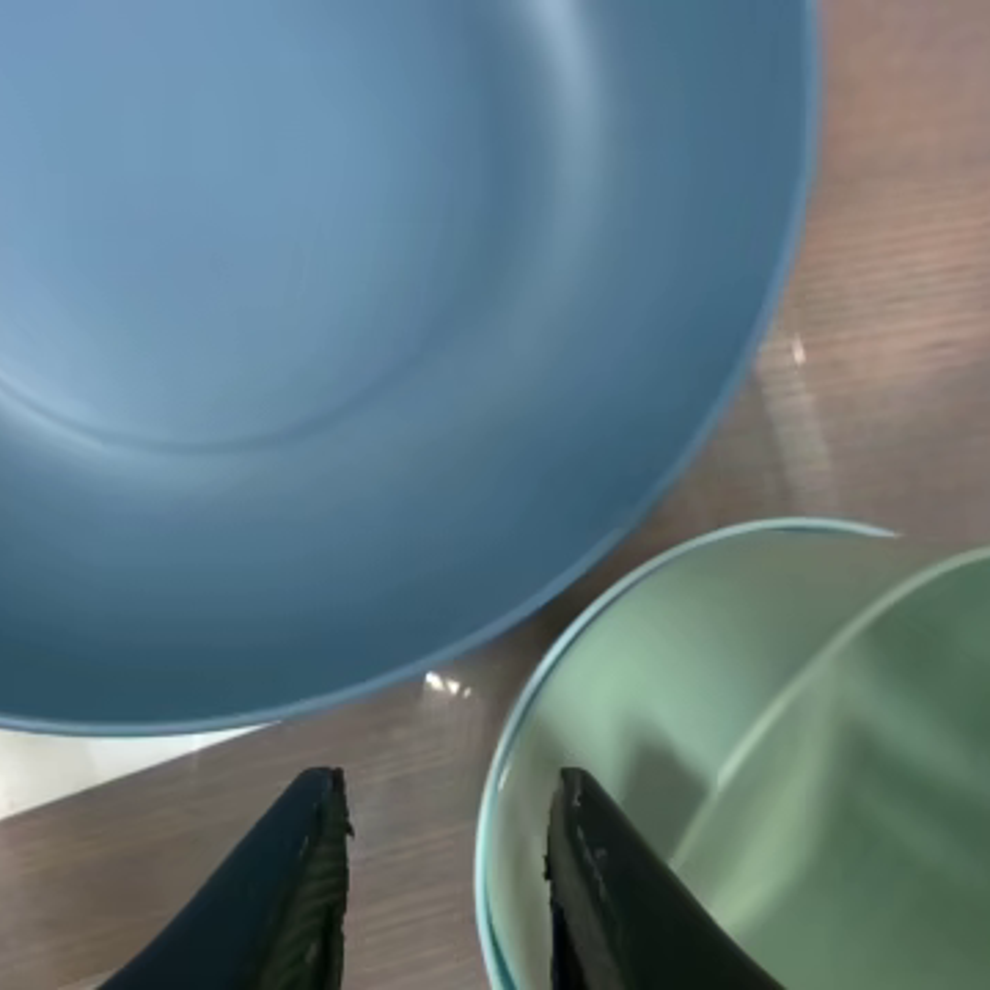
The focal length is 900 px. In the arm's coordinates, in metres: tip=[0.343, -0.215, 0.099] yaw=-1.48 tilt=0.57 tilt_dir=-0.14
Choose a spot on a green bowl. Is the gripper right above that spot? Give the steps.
Green bowl: at (804, 622)
Where the gripper would land: (381, 689)
Offset right in the image ≈ 0.053 m
Offset up in the image ≈ 0.018 m
Image right, in the arm's axes = (cos(yaw), sin(yaw)) = (cos(-1.48), sin(-1.48)) = (0.091, -0.996)
Image up, in the arm's axes = (-sin(yaw), cos(yaw)) = (0.996, 0.091)
Move = offset right × image right + offset up × image up = 0.053 × (0.091, -0.996) + 0.018 × (0.996, 0.091) = (0.023, -0.051) m
Target = tip + move = (0.343, -0.215) + (0.023, -0.051) = (0.366, -0.266) m
Distance to move = √(0.023² + (-0.051)²) = 0.056 m
Lined up (within 0.02 m)? 0.056 ≥ 0.02, so no
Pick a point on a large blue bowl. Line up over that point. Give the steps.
Large blue bowl: at (169, 334)
Where the gripper would land: (381, 689)
Offset right in the image ≈ -0.046 m
Offset up in the image ≈ 0.072 m
Image right, in the arm's axes = (cos(yaw), sin(yaw)) = (cos(-1.48), sin(-1.48)) = (0.091, -0.996)
Image up, in the arm's axes = (-sin(yaw), cos(yaw)) = (0.996, 0.091)
Move = offset right × image right + offset up × image up = -0.046 × (0.091, -0.996) + 0.072 × (0.996, 0.091) = (0.068, 0.052) m
Target = tip + move = (0.343, -0.215) + (0.068, 0.052) = (0.411, -0.163) m
Distance to move = √(0.068² + 0.052²) = 0.086 m
Lined up already (within 0.02 m)? 0.086 ≥ 0.02, so no
